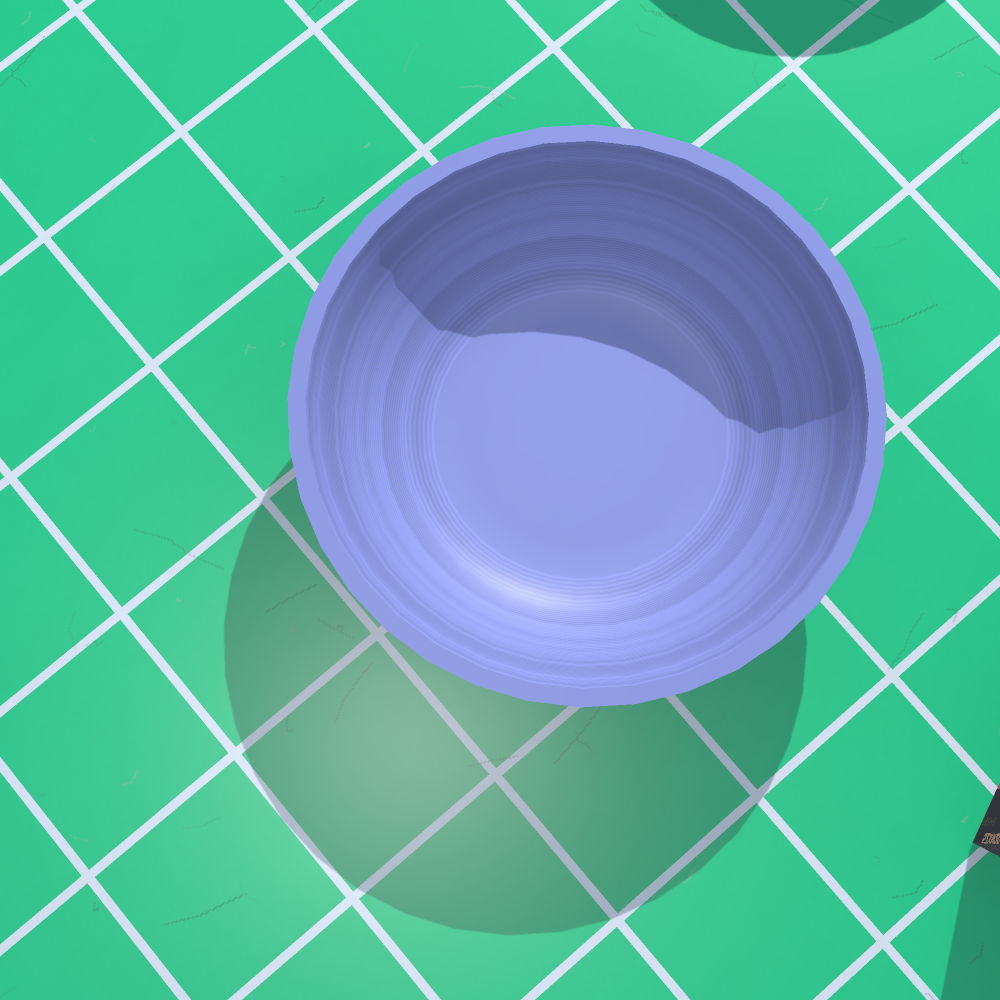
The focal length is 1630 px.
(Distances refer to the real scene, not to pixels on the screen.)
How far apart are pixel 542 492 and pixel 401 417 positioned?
28mm

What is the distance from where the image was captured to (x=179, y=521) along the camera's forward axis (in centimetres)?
29.2

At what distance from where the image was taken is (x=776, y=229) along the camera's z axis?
0.28 meters

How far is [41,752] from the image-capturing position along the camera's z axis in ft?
0.93

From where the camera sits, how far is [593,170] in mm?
285

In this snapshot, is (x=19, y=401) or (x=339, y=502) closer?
(x=339, y=502)

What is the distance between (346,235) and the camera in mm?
302

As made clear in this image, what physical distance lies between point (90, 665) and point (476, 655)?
0.234 ft

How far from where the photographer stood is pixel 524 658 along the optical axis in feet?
0.89

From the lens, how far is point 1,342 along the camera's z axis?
298 mm

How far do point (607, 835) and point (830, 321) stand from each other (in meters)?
0.10

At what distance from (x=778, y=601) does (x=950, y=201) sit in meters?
0.09

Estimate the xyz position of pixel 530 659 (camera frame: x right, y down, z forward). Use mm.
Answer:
(5, 27, 271)

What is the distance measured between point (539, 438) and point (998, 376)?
0.09m

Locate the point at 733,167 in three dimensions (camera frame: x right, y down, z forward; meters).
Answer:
(0.040, -0.057, 0.280)

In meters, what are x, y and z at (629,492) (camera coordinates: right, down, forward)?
(0.023, -0.001, 0.289)

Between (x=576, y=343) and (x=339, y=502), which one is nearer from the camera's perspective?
(x=339, y=502)

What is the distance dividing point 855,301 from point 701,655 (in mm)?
66

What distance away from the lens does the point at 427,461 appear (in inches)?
11.39

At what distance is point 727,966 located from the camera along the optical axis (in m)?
0.28
